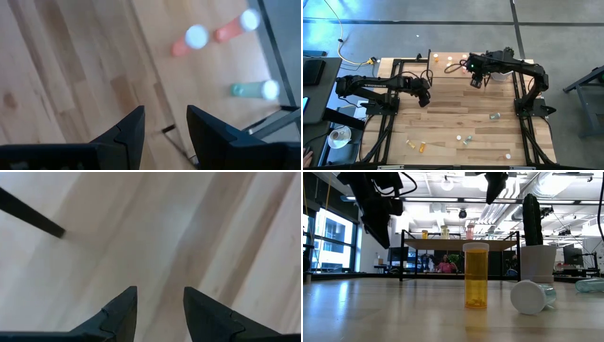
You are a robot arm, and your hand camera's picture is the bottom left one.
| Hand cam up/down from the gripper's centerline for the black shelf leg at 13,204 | up |
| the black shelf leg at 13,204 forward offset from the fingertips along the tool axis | 2.0 centimeters |
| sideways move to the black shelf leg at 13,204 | left by 9.1 centimeters |
